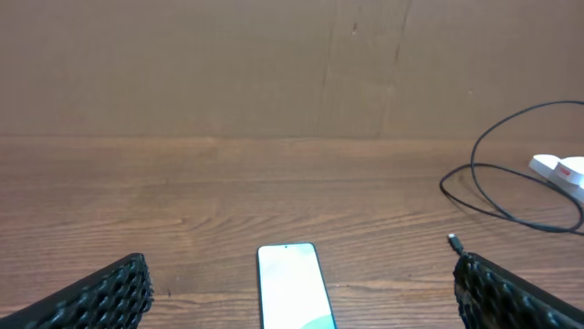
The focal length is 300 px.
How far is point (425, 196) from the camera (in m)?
0.517
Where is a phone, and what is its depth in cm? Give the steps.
Pixel: (292, 288)
Endpoints: (258, 289), (325, 285)
Apparent size = sqrt((325 - 258)^2 + (289 - 285)^2) = 67 px
Actual size: about 7.7 cm
Depth = focal length * actual size / apparent size = 300 * 7.7 / 67 = 34.5 cm
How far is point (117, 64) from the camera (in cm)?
55.0
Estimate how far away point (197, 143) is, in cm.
61.5
